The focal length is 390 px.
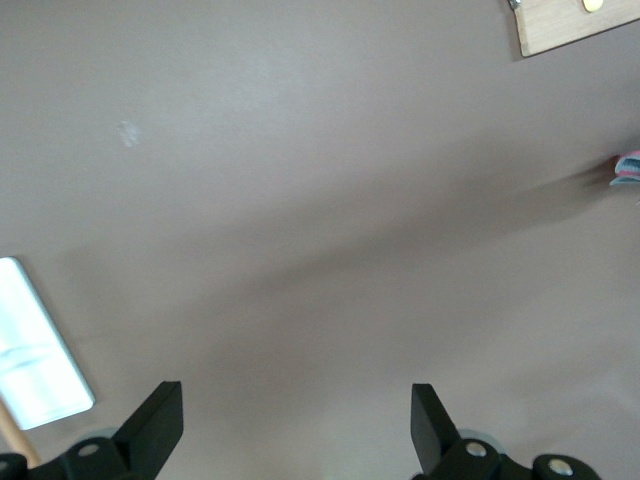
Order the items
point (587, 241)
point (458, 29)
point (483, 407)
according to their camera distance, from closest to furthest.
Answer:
point (458, 29)
point (587, 241)
point (483, 407)

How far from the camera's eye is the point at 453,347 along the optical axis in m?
0.604

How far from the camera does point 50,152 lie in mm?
472

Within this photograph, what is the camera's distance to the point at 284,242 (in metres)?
0.533

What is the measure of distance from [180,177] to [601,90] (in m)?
0.582

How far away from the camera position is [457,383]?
2.040 ft

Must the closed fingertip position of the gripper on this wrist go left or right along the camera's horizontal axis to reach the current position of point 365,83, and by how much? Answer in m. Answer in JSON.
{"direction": "right", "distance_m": 0.064}

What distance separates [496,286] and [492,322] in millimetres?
60

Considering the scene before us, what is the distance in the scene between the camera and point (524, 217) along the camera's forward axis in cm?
56.4

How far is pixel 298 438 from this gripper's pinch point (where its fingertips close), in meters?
0.513

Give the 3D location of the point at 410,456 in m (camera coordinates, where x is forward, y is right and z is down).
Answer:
(0.647, 0.147, 0.357)

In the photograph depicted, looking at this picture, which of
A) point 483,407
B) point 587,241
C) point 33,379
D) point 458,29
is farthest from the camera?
point 483,407

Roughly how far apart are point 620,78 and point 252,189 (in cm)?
52.6

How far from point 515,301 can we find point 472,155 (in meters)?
0.239

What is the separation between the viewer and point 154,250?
51.6cm

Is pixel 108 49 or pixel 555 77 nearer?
pixel 108 49

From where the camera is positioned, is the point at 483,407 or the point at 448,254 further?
the point at 483,407

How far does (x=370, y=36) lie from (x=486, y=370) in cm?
52.6

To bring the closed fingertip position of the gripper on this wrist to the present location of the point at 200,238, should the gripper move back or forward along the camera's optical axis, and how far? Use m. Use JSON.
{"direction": "forward", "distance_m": 0.354}

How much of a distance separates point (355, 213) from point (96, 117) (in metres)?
0.346

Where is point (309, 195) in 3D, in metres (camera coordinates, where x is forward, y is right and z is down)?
(0.521, -0.018, -0.066)

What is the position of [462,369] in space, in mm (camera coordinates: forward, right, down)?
(616, 223, 200)

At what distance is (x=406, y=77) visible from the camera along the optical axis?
0.498 m

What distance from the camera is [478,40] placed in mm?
496

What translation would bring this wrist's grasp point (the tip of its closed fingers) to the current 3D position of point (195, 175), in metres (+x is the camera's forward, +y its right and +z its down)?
(0.334, -0.154, -0.151)

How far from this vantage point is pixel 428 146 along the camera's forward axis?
1.715 feet

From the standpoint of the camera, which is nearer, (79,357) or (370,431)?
(79,357)
